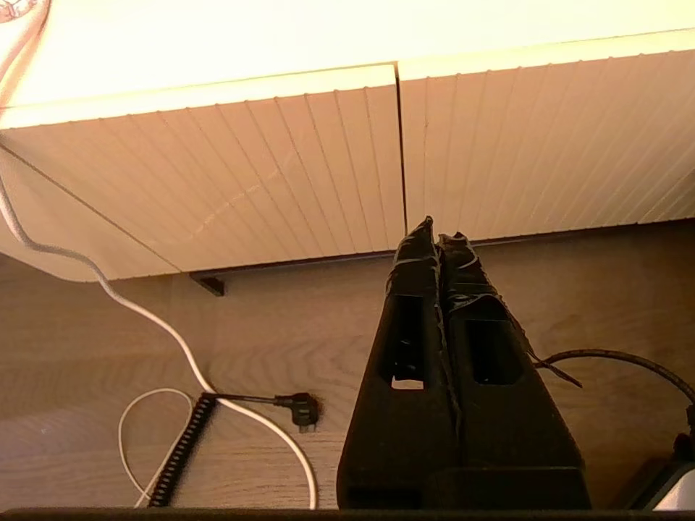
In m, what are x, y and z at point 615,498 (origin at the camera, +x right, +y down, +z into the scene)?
(0.371, 0.330, 0.614)

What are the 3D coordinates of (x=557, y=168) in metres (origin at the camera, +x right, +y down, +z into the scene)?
(0.212, -0.094, 0.460)

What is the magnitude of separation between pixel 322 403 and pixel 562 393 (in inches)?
14.77

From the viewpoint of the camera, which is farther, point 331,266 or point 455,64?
point 331,266

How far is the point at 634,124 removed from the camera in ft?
1.309

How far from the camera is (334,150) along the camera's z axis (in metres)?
0.412

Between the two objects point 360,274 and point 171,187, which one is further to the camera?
point 360,274

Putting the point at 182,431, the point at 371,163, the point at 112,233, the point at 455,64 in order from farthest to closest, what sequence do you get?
1. the point at 182,431
2. the point at 112,233
3. the point at 371,163
4. the point at 455,64

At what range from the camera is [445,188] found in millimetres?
485

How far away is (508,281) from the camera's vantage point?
0.747 m

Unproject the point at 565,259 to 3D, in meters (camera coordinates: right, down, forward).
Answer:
(0.359, -0.002, 0.745)

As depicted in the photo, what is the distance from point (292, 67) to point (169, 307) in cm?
62.5

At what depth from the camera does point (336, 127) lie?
38.2 centimetres

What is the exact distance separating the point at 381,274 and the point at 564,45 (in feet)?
1.717

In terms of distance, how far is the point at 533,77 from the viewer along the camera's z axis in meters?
0.342

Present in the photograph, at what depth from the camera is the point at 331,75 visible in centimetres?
34.4

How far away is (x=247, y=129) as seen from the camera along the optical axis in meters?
0.380

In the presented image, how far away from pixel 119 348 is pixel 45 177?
0.507 m

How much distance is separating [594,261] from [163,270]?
65.2 cm

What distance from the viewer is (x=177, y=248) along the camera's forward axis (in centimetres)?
58.3

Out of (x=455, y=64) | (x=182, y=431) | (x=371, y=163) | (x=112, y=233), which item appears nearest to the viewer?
(x=455, y=64)

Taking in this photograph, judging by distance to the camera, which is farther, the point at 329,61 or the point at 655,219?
the point at 655,219

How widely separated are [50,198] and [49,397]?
535mm
